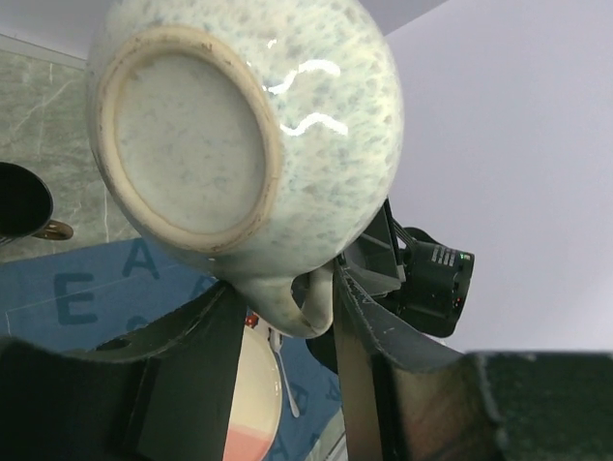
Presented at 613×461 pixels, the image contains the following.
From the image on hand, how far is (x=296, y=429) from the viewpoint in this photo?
0.64 meters

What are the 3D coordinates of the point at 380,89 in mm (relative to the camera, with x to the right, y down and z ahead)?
(19, -35, 95)

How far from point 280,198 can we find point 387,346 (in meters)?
0.04

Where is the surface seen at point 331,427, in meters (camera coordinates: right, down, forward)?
(0.048, 0.384, 0.733)

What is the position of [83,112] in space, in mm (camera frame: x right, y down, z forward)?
(-292, -154, 490)

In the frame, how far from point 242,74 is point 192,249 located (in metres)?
0.05

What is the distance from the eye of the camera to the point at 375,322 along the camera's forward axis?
9.1 centimetres

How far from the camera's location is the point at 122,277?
1.524 feet

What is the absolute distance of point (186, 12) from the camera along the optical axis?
8.4 cm

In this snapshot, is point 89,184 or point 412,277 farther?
point 89,184

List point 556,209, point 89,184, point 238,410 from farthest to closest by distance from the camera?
point 556,209, point 238,410, point 89,184

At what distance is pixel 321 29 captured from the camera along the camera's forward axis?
0.09 meters

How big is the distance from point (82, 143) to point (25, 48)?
123 mm

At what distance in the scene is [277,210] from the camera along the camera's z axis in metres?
0.09

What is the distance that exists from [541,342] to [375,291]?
0.58 metres

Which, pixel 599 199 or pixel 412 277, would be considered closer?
pixel 412 277

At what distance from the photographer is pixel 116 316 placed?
44.3 cm

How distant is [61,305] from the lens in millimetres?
399

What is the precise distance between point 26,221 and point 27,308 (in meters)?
0.10

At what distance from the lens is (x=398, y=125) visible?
0.341 feet

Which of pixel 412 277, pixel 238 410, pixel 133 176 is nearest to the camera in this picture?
pixel 133 176

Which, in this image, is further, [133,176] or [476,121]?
[476,121]
